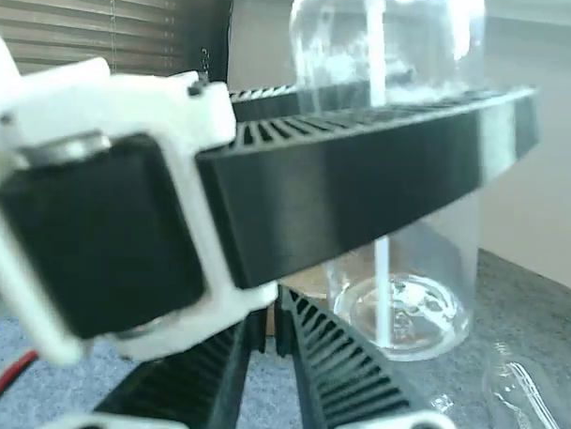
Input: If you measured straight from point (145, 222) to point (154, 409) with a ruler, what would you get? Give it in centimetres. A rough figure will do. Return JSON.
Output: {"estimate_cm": 4}
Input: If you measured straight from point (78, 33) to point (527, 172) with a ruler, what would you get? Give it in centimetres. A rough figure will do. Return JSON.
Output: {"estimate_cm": 57}
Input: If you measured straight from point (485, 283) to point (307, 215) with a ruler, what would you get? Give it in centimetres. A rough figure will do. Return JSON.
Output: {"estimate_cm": 40}
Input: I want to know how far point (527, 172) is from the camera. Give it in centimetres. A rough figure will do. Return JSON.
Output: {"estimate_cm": 42}
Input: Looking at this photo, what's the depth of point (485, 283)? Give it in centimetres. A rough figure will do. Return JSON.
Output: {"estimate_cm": 41}
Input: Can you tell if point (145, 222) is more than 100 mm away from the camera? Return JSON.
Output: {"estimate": false}
